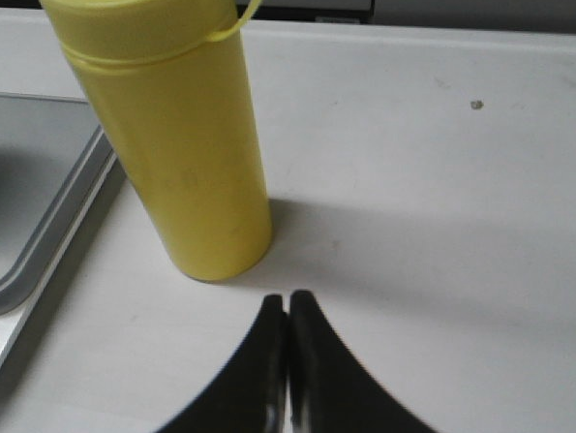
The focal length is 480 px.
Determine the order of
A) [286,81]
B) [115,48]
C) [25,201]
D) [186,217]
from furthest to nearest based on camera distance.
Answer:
[286,81]
[25,201]
[186,217]
[115,48]

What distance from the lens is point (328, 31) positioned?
1.332ft

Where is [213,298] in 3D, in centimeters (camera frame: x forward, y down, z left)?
(25.9, 4.4, 4.0)

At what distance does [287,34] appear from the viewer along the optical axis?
0.409m

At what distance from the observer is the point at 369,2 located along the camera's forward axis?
40.2 centimetres

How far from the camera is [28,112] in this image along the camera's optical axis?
0.306m

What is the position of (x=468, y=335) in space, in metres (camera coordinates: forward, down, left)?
(0.239, 0.059, -0.089)

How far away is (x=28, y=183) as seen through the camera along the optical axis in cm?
26.9

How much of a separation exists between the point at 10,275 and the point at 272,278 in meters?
0.131

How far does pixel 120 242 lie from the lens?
285 millimetres

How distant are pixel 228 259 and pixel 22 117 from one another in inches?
6.71

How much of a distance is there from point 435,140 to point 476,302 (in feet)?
0.392

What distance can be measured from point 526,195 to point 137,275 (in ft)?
0.765

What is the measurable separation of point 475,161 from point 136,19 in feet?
0.776

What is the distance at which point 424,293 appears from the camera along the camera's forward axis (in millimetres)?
254

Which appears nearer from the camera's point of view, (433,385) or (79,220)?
(433,385)

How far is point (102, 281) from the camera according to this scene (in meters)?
0.270

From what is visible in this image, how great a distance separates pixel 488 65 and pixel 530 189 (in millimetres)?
123

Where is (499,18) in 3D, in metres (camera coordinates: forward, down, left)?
(0.389, -0.162, -0.173)

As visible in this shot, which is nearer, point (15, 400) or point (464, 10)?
point (15, 400)

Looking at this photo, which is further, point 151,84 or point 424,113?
point 424,113

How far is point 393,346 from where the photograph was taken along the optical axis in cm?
23.8

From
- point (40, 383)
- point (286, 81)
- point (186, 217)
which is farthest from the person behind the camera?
point (286, 81)
